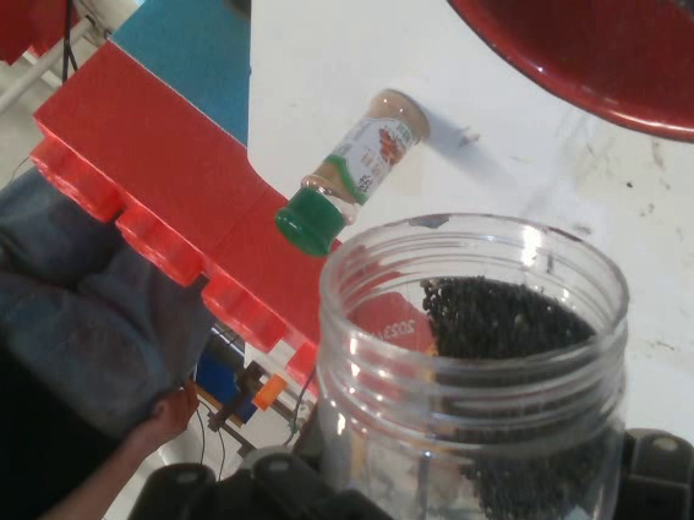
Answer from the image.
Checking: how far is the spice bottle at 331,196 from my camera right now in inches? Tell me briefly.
In camera coordinates, the spice bottle at 331,196 has a depth of 15.8 in.
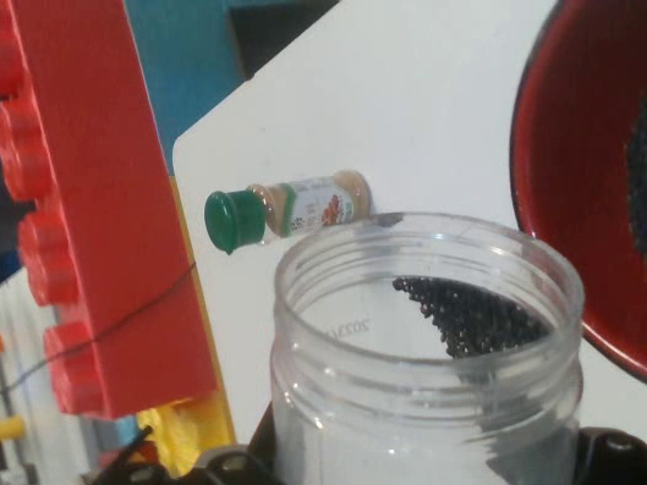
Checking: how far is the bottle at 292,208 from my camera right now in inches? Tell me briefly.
In camera coordinates, the bottle at 292,208 has a depth of 17.3 in.
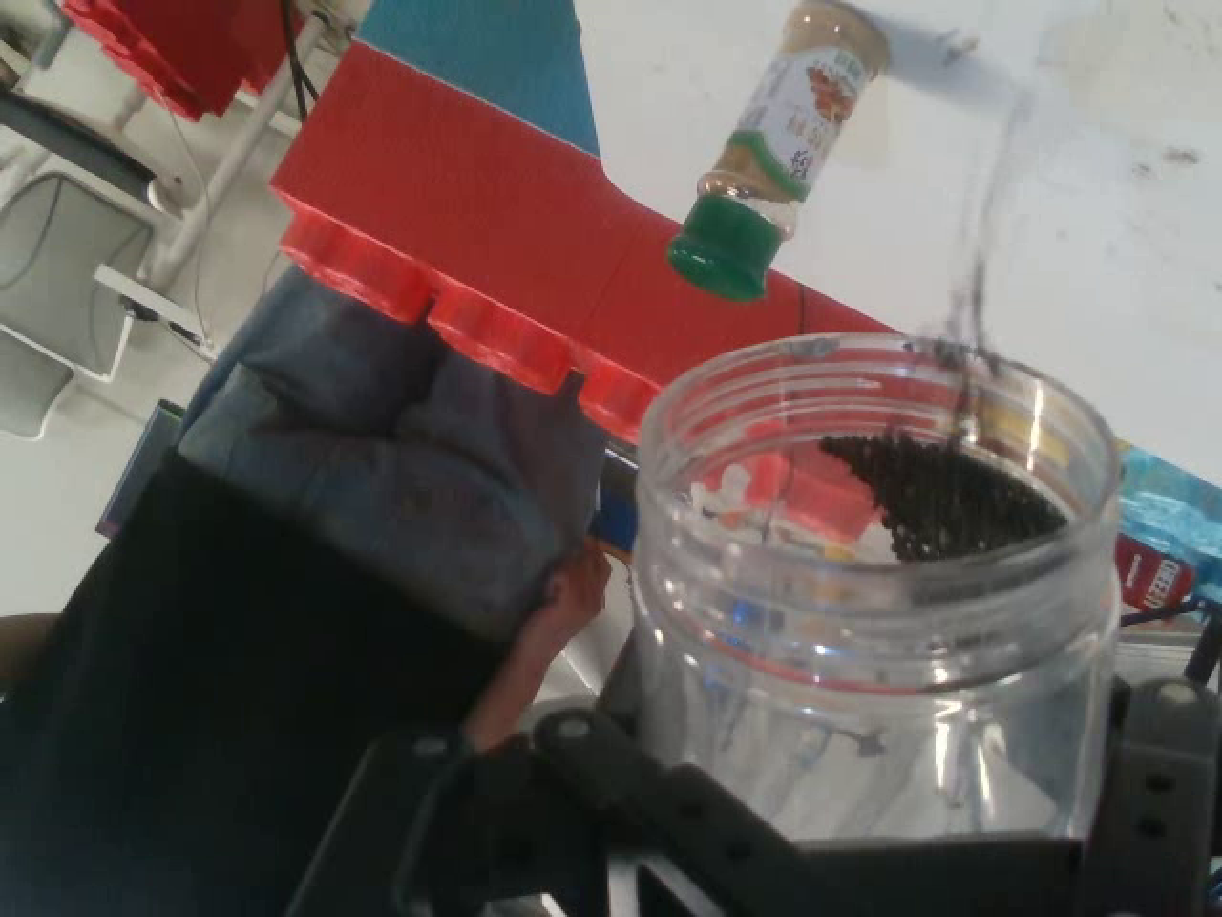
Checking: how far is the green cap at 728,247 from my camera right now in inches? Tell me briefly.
In camera coordinates, the green cap at 728,247 has a depth of 15.1 in.
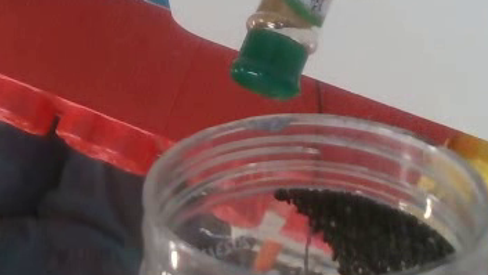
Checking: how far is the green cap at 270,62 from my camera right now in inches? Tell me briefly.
In camera coordinates, the green cap at 270,62 has a depth of 16.0 in.
